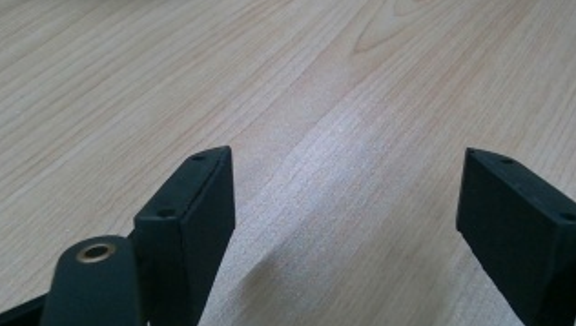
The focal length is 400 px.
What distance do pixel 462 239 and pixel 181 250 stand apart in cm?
8.4

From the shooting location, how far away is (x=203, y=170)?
0.086 meters

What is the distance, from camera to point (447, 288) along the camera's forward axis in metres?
0.108

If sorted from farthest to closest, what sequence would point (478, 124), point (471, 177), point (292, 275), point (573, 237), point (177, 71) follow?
1. point (177, 71)
2. point (478, 124)
3. point (292, 275)
4. point (471, 177)
5. point (573, 237)

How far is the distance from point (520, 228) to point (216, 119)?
0.357 feet

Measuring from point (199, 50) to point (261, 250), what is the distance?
9.7cm

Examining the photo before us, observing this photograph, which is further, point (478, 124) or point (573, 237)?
point (478, 124)

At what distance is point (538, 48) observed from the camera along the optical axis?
156 mm

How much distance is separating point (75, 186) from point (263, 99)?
2.84 inches

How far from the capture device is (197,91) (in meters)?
0.159

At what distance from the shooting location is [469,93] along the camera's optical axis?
14.6 cm

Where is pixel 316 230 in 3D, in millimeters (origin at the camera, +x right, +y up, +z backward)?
(9, -21, -121)

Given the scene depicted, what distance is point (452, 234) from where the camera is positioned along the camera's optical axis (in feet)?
0.382

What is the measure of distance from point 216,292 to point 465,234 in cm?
7.2

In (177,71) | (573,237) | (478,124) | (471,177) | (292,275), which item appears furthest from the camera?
(177,71)

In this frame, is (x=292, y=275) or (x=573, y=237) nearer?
(x=573, y=237)

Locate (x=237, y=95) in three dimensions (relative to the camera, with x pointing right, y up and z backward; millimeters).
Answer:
(-19, 26, -156)

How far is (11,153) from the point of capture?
148 millimetres

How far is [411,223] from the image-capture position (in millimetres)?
120

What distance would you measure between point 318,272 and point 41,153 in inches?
4.29

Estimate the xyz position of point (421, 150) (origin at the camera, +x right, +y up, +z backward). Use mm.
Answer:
(46, 4, -134)

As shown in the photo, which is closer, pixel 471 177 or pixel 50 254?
pixel 471 177

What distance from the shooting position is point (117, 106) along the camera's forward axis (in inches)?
6.19
